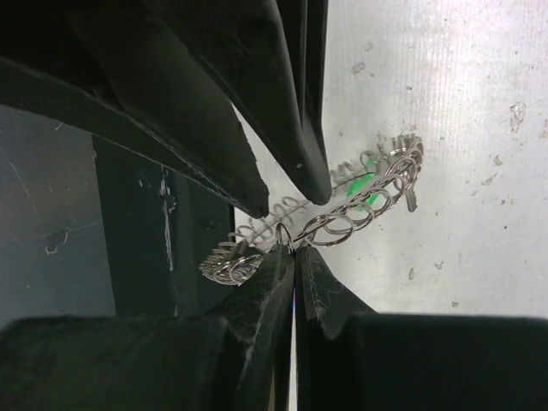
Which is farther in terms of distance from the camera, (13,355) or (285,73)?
(285,73)

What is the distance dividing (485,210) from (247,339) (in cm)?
29.2

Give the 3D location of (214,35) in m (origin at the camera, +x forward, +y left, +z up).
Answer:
(0.073, 0.011, 0.033)

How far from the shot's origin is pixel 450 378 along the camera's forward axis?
3.0 centimetres

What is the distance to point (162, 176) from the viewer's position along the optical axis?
0.35 metres

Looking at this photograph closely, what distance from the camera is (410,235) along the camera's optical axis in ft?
0.99

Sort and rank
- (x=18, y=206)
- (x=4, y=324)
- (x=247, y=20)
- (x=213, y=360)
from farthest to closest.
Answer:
(x=4, y=324) → (x=18, y=206) → (x=247, y=20) → (x=213, y=360)

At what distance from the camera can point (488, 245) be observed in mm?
286

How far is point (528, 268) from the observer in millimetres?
282

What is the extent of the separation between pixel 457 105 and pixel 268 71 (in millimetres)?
238

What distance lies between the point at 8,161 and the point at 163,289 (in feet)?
0.67

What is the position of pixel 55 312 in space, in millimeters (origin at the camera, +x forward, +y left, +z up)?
(426, 240, -118)

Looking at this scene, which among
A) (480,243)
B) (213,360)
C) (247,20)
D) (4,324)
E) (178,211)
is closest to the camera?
(213,360)

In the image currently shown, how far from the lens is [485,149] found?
0.890ft

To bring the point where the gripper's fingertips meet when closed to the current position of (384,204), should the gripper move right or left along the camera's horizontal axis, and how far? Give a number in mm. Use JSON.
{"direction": "right", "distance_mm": 82}

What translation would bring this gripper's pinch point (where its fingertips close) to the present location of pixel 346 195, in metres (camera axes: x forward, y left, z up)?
(0.157, -0.052, 0.026)

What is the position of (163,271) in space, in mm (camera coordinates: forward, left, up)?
(375, 107, -65)

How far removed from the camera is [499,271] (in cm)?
28.9

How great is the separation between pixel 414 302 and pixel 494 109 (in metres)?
0.17

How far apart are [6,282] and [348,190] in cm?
39.5

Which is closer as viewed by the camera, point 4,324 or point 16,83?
point 16,83

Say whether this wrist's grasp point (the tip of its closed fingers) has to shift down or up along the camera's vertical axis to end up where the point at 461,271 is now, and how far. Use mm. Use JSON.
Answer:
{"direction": "down", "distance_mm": 37}

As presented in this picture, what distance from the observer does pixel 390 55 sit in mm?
276

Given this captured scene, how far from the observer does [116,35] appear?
0.09 meters

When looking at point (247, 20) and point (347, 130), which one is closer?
point (247, 20)

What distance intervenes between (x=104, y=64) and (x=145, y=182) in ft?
0.94

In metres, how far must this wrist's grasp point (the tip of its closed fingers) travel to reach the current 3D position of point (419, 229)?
0.19
